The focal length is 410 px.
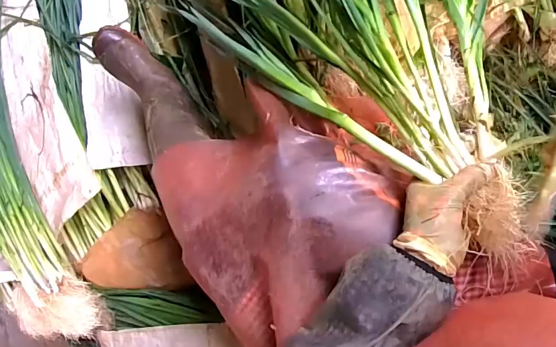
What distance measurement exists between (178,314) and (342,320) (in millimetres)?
568

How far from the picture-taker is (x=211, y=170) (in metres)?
0.523

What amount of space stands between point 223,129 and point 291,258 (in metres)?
0.415

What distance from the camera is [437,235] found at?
339 mm

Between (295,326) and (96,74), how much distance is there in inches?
26.73

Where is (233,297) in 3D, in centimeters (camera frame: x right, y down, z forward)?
(-5.8, 14.1, 45.5)

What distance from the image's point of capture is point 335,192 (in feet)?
1.304

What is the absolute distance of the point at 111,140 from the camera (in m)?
0.838

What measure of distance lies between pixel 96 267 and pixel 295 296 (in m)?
0.616

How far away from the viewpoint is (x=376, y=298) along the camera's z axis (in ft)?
1.100

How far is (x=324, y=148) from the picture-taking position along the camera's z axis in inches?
16.44

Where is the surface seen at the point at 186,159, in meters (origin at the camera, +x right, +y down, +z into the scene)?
(-0.126, -0.015, 0.553)

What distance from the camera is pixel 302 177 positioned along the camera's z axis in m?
0.402

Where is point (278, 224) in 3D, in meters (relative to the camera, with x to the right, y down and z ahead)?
(-0.001, 0.050, 0.404)

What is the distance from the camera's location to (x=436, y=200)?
0.347 meters

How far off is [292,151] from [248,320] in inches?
8.09

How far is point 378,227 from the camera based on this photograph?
0.390m
